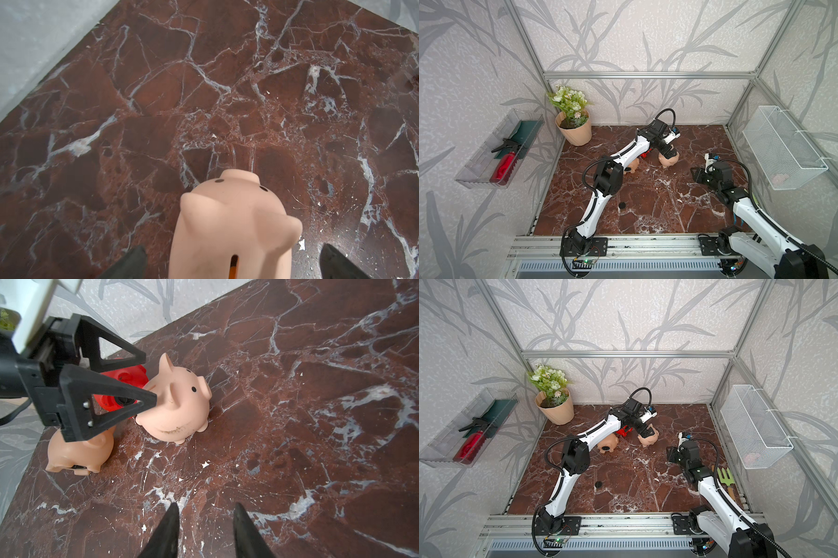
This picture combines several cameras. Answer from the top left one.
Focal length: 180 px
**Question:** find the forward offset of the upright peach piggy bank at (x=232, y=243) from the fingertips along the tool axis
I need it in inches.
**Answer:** 0.5 in

